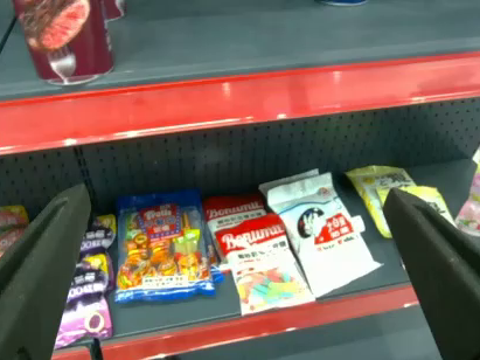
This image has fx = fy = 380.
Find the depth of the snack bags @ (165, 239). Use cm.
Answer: approximately 68.5cm
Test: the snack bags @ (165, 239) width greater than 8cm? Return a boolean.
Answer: true
